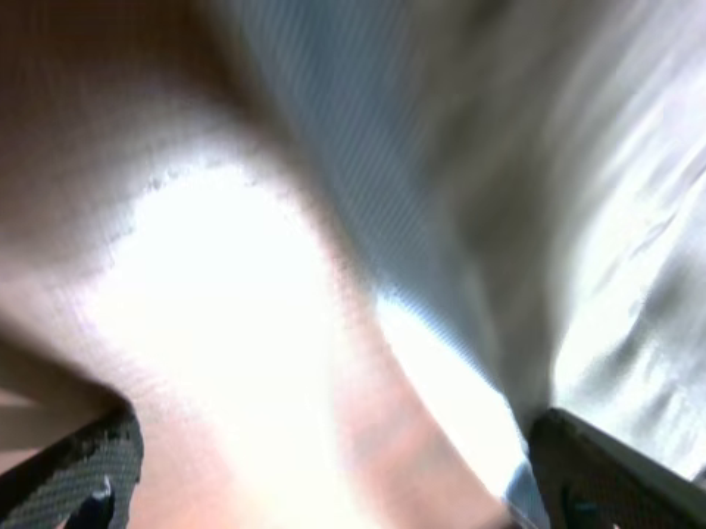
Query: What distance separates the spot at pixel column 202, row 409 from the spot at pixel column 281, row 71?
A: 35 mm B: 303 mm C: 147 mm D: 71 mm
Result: D
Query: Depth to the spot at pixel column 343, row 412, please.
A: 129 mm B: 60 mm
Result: A
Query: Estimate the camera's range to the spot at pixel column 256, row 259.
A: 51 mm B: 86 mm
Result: B
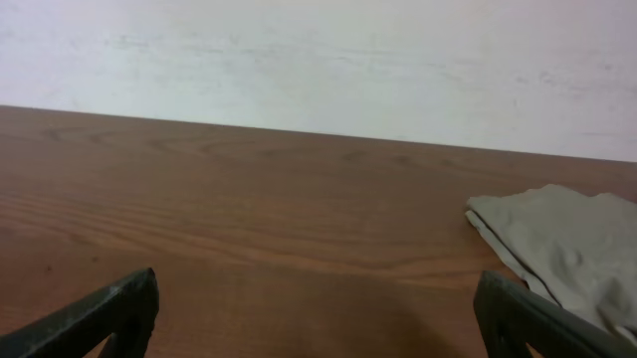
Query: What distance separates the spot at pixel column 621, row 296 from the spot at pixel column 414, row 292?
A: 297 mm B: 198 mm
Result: B
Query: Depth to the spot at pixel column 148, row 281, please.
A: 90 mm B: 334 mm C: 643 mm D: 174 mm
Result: A
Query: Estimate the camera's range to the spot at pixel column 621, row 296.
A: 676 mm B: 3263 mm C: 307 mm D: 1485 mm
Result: C
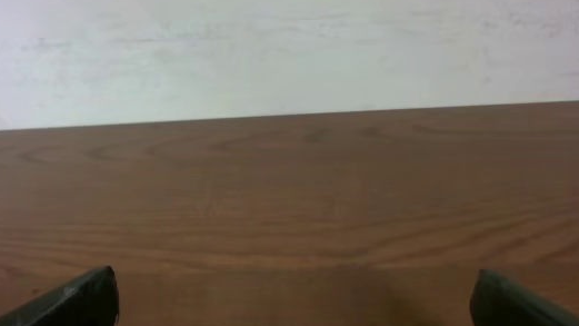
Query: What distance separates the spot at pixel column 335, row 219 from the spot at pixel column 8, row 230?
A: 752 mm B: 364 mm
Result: B
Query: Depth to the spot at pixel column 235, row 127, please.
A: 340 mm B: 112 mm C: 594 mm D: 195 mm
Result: C
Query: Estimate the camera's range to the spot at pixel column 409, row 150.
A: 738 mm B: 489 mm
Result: B
